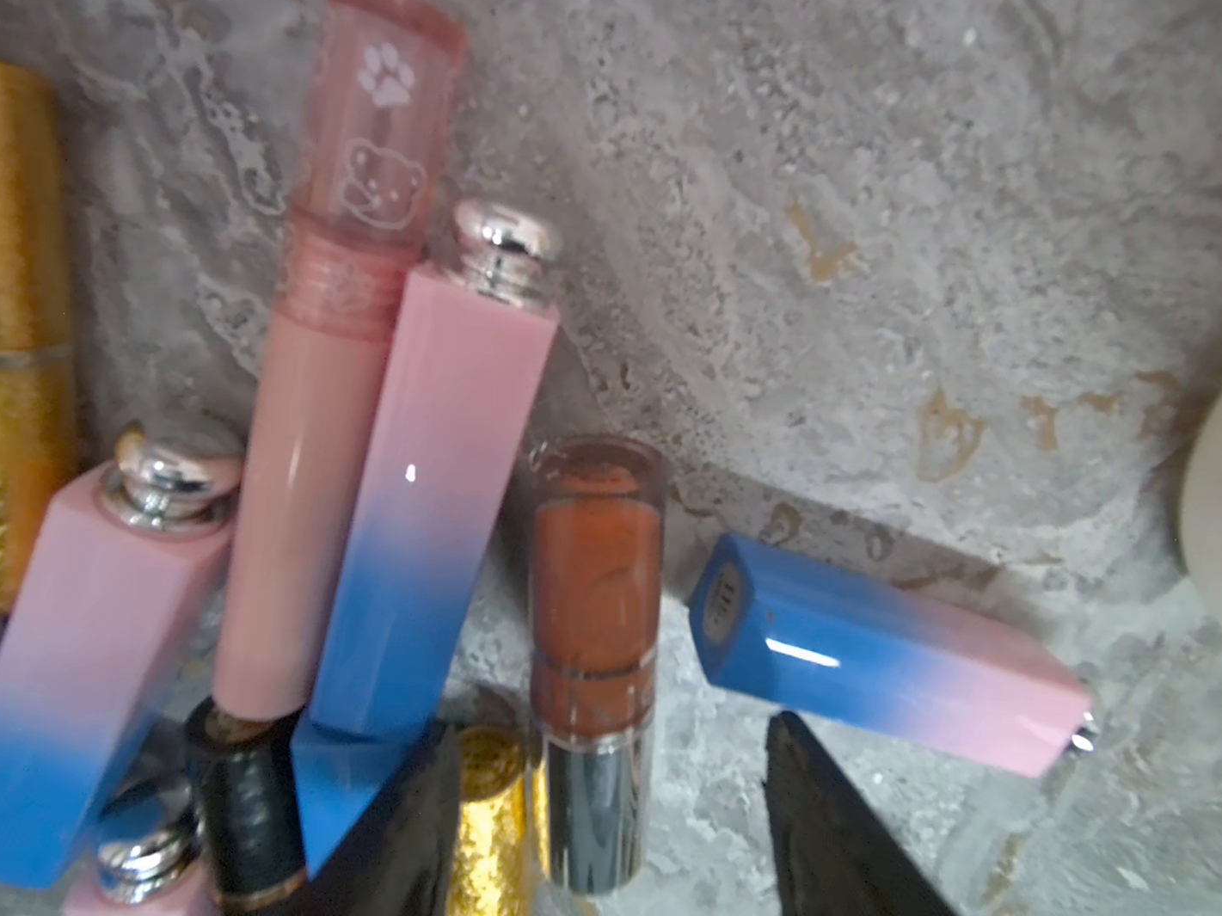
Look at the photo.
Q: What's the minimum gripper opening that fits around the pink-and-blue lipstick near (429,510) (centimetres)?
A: 2 cm
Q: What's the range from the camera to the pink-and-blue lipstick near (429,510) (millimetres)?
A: 81 mm
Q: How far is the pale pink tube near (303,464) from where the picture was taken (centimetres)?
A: 8 cm
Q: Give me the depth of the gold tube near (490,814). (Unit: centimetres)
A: 10 cm
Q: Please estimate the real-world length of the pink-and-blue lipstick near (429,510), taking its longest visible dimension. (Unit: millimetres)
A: 78 mm
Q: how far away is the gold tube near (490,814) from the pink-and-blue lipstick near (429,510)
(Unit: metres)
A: 0.06 m
